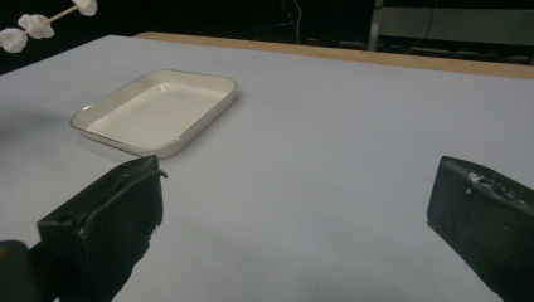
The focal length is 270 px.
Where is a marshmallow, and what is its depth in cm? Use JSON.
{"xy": [32, 22], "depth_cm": 25.2}
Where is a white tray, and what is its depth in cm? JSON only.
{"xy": [150, 116], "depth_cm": 32.1}
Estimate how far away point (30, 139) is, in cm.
31.1
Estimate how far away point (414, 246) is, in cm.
17.1
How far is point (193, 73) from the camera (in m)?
0.36
